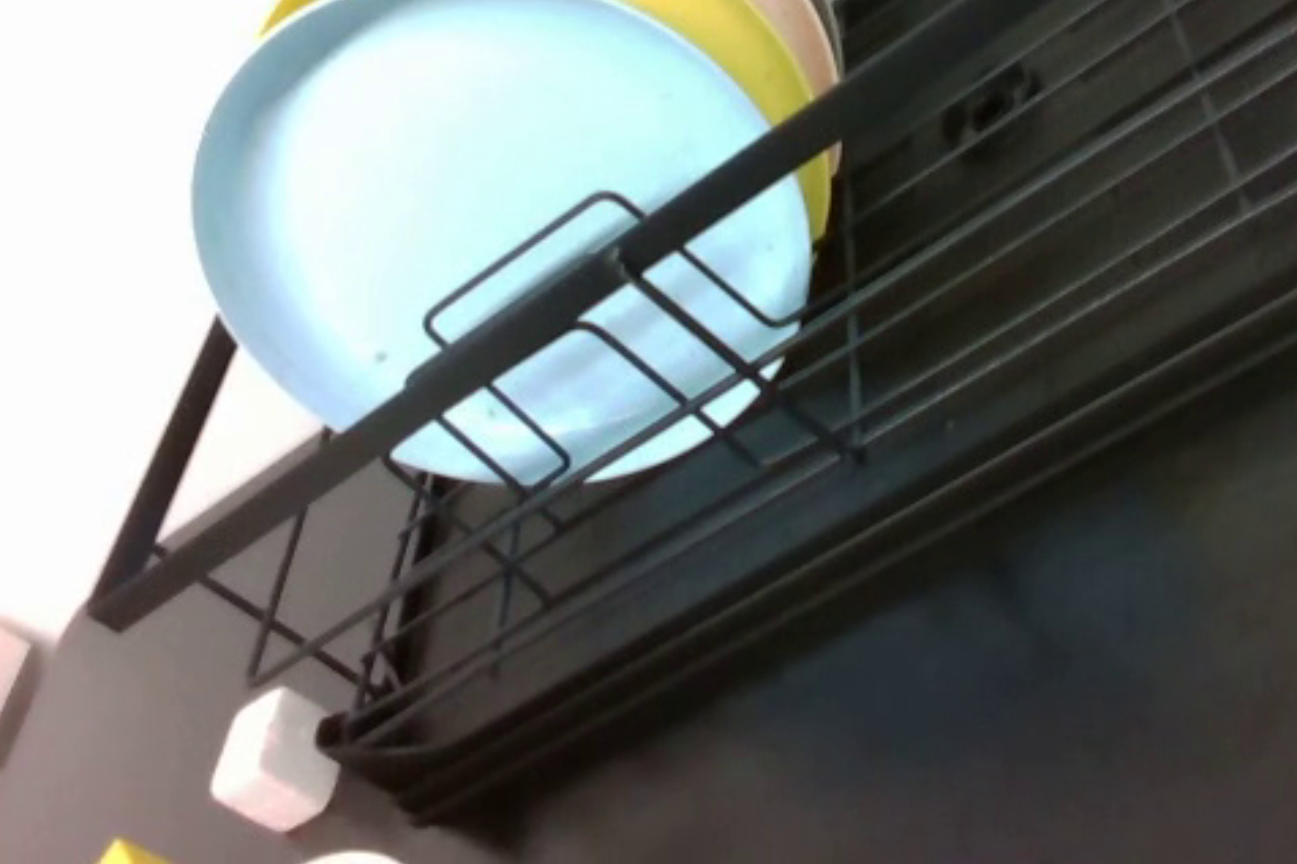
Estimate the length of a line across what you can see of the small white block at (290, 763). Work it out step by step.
Real size ≈ 4.2 cm
Endpoints: (226, 739), (335, 780)
Size in pixels = √((335 − 226)² + (780 − 739)²) = 116 px
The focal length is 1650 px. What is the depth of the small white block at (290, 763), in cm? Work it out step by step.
Distance from the camera = focal length × real size / size in pixels = 1650 × 4.2 / 116 = 59.7 cm
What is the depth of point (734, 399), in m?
0.549
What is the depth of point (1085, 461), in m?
0.458
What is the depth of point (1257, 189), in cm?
47.2
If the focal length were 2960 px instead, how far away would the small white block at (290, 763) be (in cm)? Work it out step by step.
Distance from the camera = focal length × real size / size in pixels = 2960 × 4.2 / 116 = 107.2 cm
